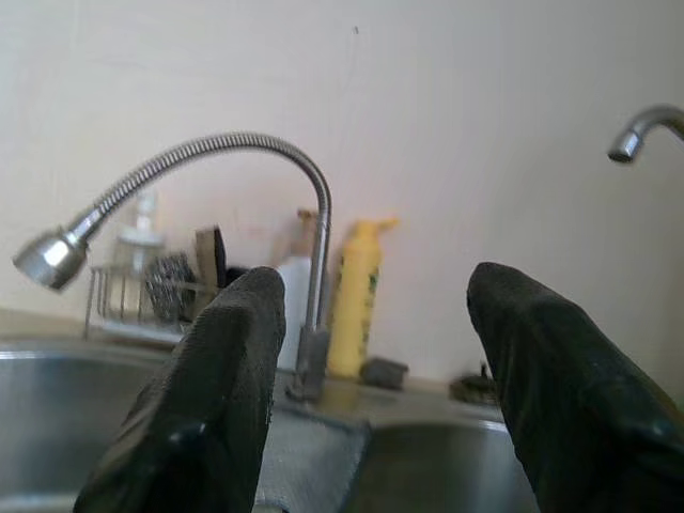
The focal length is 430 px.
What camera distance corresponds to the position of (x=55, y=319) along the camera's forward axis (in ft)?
1.899

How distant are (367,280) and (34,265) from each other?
32.5cm

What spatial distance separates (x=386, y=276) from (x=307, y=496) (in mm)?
299

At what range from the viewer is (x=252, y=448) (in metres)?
0.067

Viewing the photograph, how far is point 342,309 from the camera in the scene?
19.94 inches

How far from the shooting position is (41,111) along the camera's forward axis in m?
0.596

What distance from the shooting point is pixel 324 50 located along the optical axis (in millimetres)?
573

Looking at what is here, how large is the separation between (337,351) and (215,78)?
39.1 cm

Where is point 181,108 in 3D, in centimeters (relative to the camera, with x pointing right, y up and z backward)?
(-21.6, 18.7, -58.0)

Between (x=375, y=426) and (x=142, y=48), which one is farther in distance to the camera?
(x=142, y=48)

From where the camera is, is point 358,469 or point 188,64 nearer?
point 358,469

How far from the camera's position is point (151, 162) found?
35.8 centimetres

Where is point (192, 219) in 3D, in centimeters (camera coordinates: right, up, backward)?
(-19.6, 3.8, -56.9)

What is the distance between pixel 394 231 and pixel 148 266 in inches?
12.14

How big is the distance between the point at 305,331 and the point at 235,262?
172 millimetres

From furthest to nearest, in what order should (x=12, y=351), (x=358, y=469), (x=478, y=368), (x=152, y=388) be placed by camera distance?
(x=478, y=368) > (x=12, y=351) > (x=358, y=469) > (x=152, y=388)

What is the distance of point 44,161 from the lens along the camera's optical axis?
592 mm

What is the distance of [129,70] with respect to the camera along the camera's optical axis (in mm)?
588

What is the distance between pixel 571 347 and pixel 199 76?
615 millimetres

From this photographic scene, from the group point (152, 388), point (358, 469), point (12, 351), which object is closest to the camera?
point (152, 388)

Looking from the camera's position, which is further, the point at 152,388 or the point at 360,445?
the point at 360,445

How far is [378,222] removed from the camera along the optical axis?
1.810ft

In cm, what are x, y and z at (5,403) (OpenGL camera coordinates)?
(-34.1, -15.8, -43.8)
